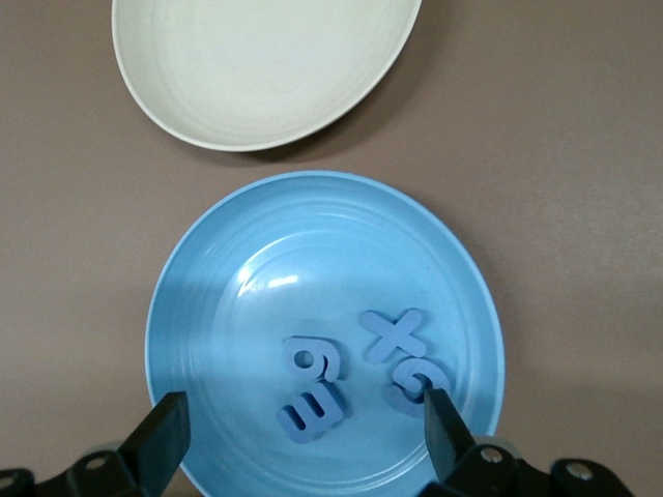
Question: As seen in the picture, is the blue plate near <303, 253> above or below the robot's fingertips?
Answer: Above

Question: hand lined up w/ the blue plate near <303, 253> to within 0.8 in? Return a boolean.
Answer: False

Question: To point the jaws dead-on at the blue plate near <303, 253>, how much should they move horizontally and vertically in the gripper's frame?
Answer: 0.3 in left and 1.9 in up

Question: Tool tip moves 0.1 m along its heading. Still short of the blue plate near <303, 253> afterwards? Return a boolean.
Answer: False

